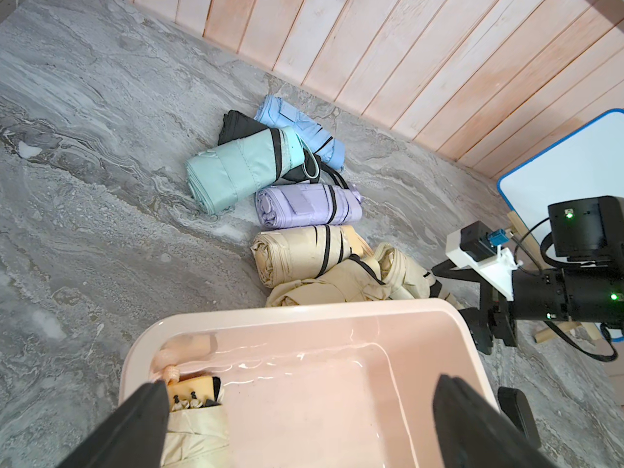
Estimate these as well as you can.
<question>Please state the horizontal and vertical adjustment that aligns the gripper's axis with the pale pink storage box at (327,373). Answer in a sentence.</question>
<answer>Shift 1.2 inches to the right and 9.5 inches down.</answer>
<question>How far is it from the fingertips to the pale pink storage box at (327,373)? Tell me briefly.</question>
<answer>12.2 inches in a straight line.</answer>
